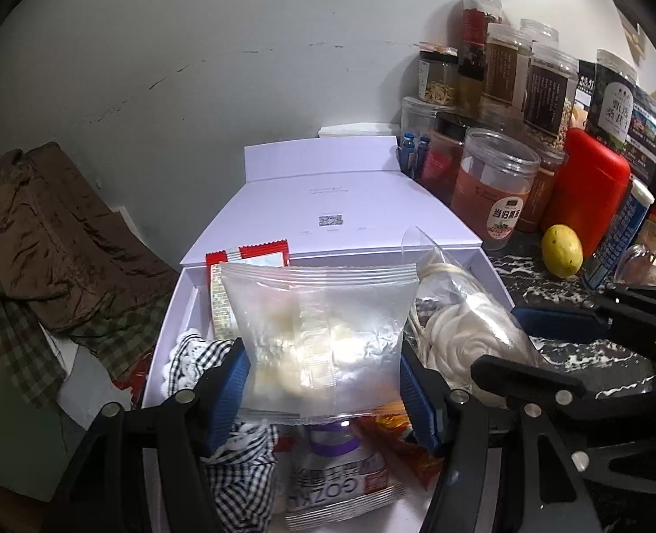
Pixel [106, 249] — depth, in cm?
49.6 cm
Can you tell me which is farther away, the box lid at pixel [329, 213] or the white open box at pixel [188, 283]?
The box lid
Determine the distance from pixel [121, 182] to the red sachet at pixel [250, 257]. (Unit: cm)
59.7 cm
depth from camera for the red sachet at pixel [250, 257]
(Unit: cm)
17.4 cm
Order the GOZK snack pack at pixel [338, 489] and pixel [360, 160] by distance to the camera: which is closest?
The GOZK snack pack at pixel [338, 489]
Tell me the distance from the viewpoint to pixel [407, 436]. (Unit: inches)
4.3 in
